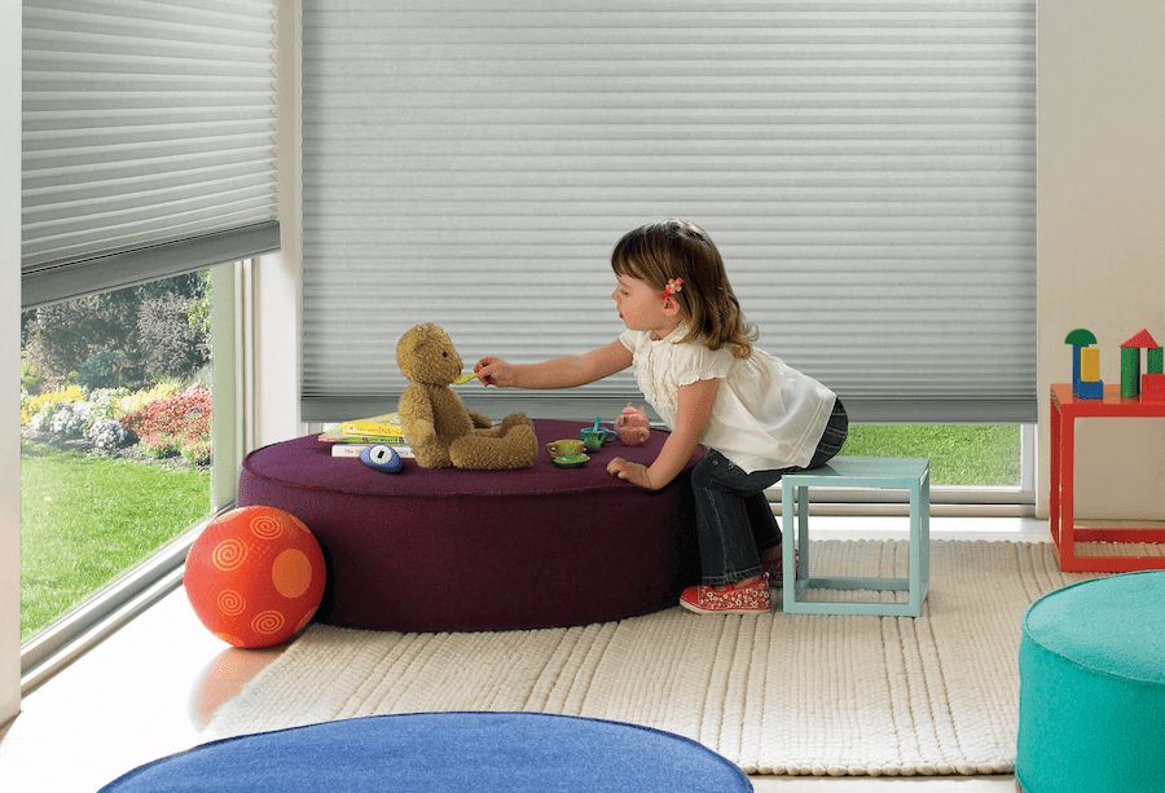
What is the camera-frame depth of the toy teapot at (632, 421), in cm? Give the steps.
Edges: (630, 402), (630, 445)
True span across the view ≈ 10.8 cm
Apparent span = 445 − 402 = 43 px
Focal length ≈ 1190 px
Depth = focal length × true span ÷ apparent span = 1190 × 10.8 ÷ 43 = 298.9 cm
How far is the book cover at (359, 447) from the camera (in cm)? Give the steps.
Edges: (331, 450), (412, 451)
True span across the view ≈ 18.8 cm
Apparent span = √((412 − 331)² + (451 − 450)²) = 81 px
Depth = focal length × true span ÷ apparent span = 1190 × 18.8 ÷ 81 = 276.2 cm
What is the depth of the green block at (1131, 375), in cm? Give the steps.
Edges: (1130, 347), (1130, 398)
True span across the view ≈ 12.6 cm
Apparent span = 398 − 347 = 51 px
Depth = focal length × true span ÷ apparent span = 1190 × 12.6 ÷ 51 = 294.0 cm
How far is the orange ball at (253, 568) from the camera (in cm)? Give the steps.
Edges: (183, 576), (325, 576)
True span across the view ≈ 28.0 cm
Apparent span = 325 − 183 = 142 px
Depth = focal length × true span ÷ apparent span = 1190 × 28.0 ÷ 142 = 234.6 cm
